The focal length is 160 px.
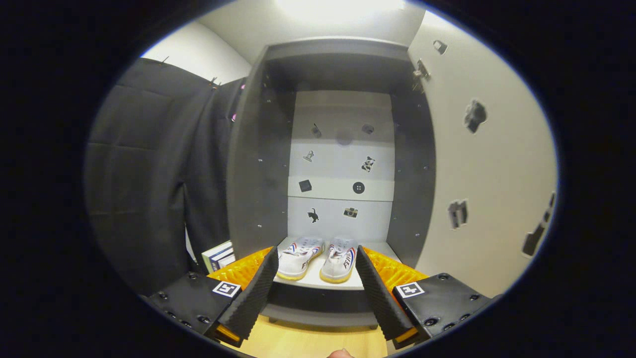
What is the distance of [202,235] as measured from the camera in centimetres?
63.1

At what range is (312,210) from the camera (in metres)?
0.508

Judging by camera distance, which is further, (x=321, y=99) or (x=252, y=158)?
(x=321, y=99)

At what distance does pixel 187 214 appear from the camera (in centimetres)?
63.5

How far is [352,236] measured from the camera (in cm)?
49.6

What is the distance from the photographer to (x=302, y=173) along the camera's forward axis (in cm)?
51.1

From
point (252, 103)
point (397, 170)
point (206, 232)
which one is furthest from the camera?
point (206, 232)

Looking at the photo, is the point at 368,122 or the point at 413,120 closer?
the point at 413,120

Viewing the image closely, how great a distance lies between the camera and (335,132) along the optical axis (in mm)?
502

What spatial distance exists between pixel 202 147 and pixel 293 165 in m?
0.542

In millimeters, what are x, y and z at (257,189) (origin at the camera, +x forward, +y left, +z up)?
(318, 134, -9)

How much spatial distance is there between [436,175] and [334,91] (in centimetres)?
47.9

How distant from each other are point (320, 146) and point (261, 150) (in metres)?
0.228

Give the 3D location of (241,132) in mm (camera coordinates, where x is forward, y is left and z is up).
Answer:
(239, 138, 104)

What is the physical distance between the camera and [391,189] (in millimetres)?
481

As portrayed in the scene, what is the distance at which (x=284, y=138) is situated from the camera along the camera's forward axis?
0.454 metres

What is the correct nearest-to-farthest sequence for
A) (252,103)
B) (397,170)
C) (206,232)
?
(252,103) < (397,170) < (206,232)

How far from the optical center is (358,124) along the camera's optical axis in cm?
49.4

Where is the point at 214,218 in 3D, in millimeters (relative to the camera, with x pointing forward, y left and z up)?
(633, 508, -175)

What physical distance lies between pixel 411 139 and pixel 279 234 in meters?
0.467

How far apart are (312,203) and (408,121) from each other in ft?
1.301

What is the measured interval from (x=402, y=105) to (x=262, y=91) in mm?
381

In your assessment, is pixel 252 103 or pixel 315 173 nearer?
pixel 252 103
